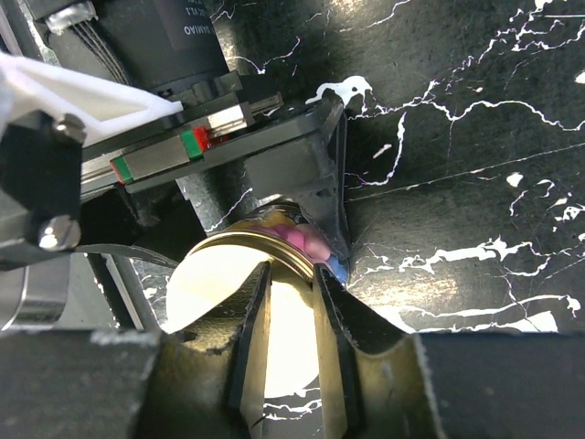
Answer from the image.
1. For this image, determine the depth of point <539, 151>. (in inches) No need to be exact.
7in
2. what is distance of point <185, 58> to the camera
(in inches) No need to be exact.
5in
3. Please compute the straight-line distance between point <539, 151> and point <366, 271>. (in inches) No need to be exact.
4in
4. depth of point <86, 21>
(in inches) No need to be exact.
4in
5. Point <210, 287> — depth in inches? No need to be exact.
6in
